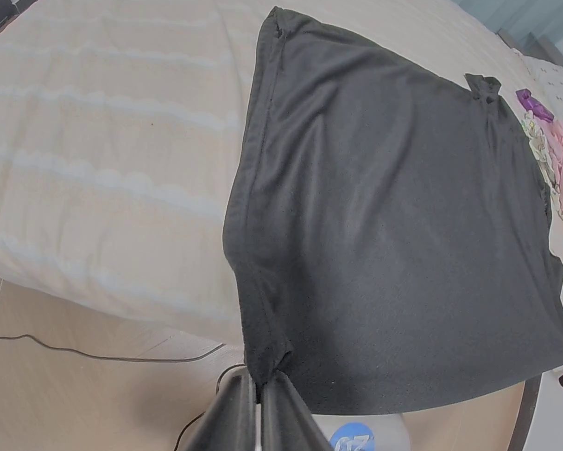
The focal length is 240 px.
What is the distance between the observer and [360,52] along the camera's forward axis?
28.0 centimetres

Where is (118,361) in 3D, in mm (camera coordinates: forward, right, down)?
(449, -392, 324)

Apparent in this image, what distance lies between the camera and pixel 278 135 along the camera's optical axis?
20.2 cm

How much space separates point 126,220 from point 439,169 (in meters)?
0.32

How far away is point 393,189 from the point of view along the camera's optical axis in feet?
0.73

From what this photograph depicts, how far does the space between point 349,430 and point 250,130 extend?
0.45 meters

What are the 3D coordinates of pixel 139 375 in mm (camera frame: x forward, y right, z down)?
(454, -340, 360)

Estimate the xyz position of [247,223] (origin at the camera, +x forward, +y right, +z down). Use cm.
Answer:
(17.2, -2.4, -0.2)

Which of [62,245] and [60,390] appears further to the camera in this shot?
[60,390]

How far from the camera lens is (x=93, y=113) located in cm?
17.2

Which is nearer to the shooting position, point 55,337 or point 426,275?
point 426,275

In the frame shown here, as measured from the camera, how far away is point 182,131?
18.8 cm

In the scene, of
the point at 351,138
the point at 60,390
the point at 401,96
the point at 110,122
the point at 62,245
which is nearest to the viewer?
the point at 62,245

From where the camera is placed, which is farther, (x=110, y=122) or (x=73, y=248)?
(x=110, y=122)

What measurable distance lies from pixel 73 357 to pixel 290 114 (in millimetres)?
702

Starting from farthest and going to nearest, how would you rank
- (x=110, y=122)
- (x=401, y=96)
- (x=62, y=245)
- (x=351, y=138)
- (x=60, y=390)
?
1. (x=60, y=390)
2. (x=401, y=96)
3. (x=351, y=138)
4. (x=110, y=122)
5. (x=62, y=245)

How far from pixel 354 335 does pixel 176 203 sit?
169 mm

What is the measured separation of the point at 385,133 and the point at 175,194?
219 mm

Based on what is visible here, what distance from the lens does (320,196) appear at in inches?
7.74

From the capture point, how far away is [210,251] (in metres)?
0.17

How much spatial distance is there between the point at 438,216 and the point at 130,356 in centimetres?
65.8

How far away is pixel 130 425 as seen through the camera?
1.337 ft

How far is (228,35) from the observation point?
24.5 cm
